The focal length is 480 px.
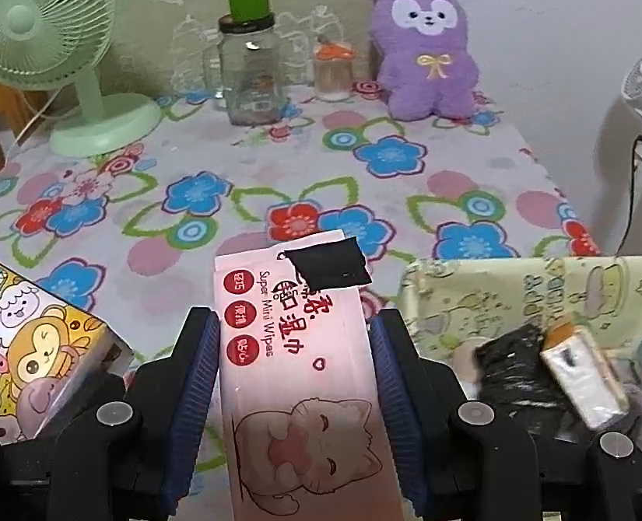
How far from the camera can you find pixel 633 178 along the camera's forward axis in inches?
25.89

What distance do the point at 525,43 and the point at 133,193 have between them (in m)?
0.627

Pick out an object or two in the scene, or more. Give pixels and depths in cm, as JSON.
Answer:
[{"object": "small tissue packet", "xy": [587, 376], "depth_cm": 20.6}]

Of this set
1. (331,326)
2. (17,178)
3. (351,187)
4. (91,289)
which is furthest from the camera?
(17,178)

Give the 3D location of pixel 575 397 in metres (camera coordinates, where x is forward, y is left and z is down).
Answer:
(0.209, -0.126, 0.071)

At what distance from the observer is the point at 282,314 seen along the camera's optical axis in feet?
0.409

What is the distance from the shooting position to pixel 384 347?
0.352ft

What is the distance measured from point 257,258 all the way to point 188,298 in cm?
25.9

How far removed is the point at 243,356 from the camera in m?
0.120

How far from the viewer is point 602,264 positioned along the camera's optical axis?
0.817ft

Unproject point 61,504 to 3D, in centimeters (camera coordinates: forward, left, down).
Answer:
(5.6, 3.7, 3.7)

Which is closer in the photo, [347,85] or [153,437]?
[153,437]

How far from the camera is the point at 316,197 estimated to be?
1.563ft

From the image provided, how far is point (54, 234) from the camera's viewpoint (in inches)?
17.59

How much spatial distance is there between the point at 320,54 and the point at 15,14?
1.254ft

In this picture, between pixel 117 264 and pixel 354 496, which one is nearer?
pixel 354 496

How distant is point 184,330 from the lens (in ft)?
0.352

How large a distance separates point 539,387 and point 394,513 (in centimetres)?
15.3
